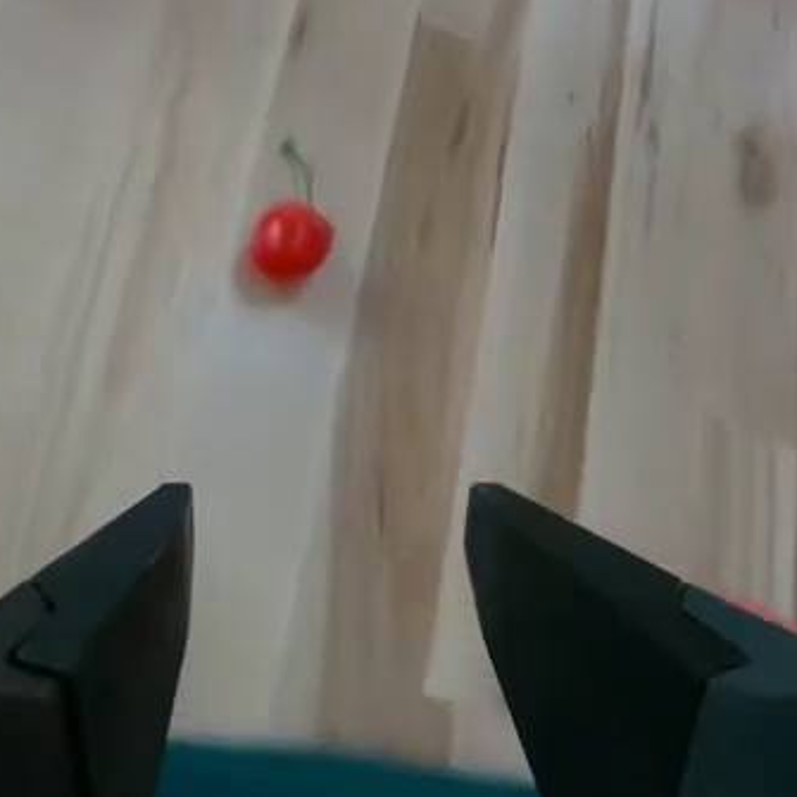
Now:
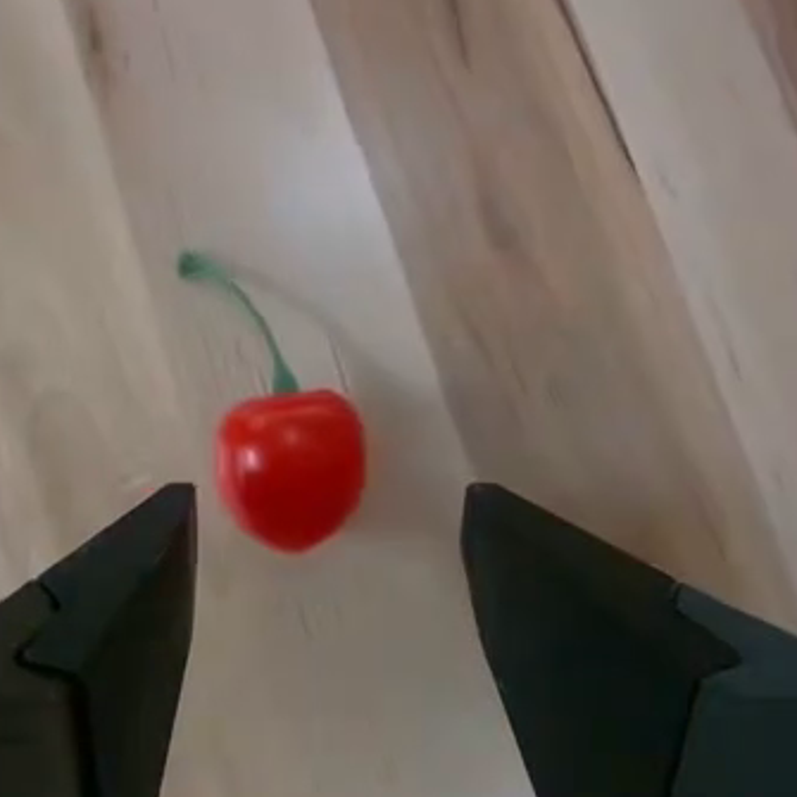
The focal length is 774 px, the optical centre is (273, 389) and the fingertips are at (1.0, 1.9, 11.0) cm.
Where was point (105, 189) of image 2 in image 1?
[270, 90]
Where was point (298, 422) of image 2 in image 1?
[306, 222]
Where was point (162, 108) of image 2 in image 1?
[317, 77]
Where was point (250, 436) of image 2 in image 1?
[280, 218]
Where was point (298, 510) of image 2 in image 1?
[283, 260]
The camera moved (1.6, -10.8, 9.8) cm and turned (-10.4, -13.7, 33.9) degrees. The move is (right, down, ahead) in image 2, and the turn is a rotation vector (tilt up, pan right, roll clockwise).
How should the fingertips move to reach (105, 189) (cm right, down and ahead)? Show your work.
Same point in image 1: (270, 90)
Lens distortion: small
Corrected for the turn = (270, 90) rotated by (10.4, 13.7, -33.9) degrees = (228, -74)
Parallax in y = -74 - 189 = -263 px
Pixels from centre = -74 - 389 = -463 px
Depth = (focal length * move down - pixels from centre * move ahead) / parallax = (774 * (-10.8) - (-463) * 9.8) / (-263) = (-8359.2 - (-4537.4)) / (-263) = -3821.8 / (-263) = 14.5 cm
Right of the camera = (x - centre x) * depth / focal length = (105 - 273) * 14.5 / 774 = -3.1 cm
Down from the camera = (y - centre y) * depth / focal length = (189 - 389) * 14.5 / 774 = -3.7 cm
Offset = (right, down, depth) - fingertips = (-3.1, -3.7, 14.5) - (1.0, 1.9, 11.0) = (-4.1, -5.6, 3.5) cm
If I closed now, would that point be between the fingertips? no
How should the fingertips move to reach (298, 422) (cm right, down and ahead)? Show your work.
Same point in image 1: (306, 222)
Lens distortion: small
Corrected for the turn = (306, 222) rotated by (10.4, 13.7, -33.9) degrees = (341, 24)
Parallax in y = 24 - 422 = -398 px
Pixels from centre = 24 - 389 = -365 px
Depth = (focal length * move down - pixels from centre * move ahead) / parallax = (774 * (-10.8) - (-365) * 9.8) / (-398) = (-8359.2 - (-3577)) / (-398) = -4782.2 / (-398) = 12.0 cm
Right of the camera = (x - centre x) * depth / focal length = (298 - 273) * 12.0 / 774 = 0.4 cm
Down from the camera = (y - centre y) * depth / focal length = (422 - 389) * 12.0 / 774 = 0.5 cm
Offset = (right, down, depth) - fingertips = (0.4, 0.5, 12.0) - (1.0, 1.9, 11.0) = (-0.6, -1.4, 1.0) cm
If I closed now, would that point be between the fingertips? maybe
